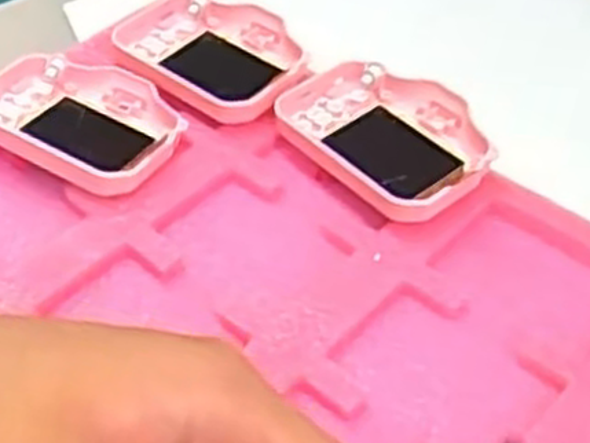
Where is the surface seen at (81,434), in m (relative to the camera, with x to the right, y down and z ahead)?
(-0.045, 0.045, 0.223)

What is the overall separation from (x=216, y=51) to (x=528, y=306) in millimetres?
184

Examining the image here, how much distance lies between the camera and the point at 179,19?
0.460 m

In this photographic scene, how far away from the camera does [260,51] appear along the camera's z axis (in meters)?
0.454

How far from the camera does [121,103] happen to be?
43.1cm

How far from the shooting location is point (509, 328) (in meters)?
0.355

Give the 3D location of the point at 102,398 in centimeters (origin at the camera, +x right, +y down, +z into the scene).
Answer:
(-4.2, 3.8, 22.6)

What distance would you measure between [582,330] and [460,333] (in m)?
0.040

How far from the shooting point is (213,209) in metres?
0.396

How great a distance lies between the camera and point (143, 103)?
1.409 ft

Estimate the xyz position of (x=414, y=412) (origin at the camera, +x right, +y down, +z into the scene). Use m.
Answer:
(0.037, 0.059, 0.332)

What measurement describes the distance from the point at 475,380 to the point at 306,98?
0.141m

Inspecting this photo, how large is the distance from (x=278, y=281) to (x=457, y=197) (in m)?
0.072

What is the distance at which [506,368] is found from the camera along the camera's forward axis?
341mm

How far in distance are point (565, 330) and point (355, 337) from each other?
0.229 feet

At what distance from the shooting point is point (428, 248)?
1.228 feet

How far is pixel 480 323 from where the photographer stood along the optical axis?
35.7 centimetres

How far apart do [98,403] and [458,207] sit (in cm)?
19.8
